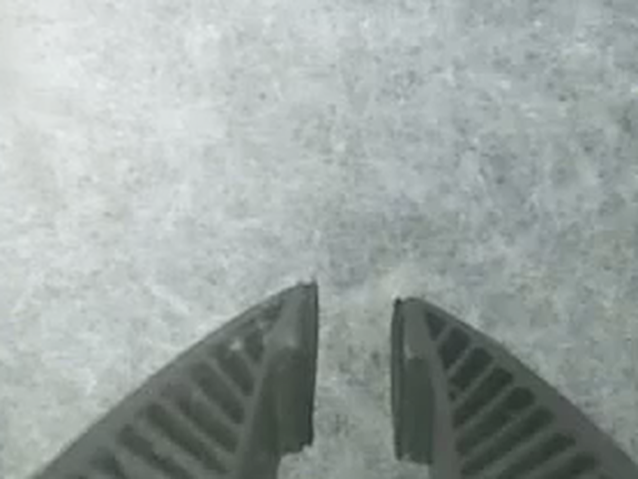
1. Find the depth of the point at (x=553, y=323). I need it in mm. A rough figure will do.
142
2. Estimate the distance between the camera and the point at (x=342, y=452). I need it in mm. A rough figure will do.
145
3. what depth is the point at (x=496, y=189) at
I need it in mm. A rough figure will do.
143
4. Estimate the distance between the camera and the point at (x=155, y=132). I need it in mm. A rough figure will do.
149
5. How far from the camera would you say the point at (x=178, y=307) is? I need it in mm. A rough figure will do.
147
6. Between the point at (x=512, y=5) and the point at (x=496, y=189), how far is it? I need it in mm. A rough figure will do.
27
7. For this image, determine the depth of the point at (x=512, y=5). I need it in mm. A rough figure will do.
145
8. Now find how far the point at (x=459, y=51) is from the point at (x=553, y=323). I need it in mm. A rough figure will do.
40
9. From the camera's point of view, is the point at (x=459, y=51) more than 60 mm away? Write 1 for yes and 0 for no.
1
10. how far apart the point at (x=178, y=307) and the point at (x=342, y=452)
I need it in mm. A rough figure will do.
30
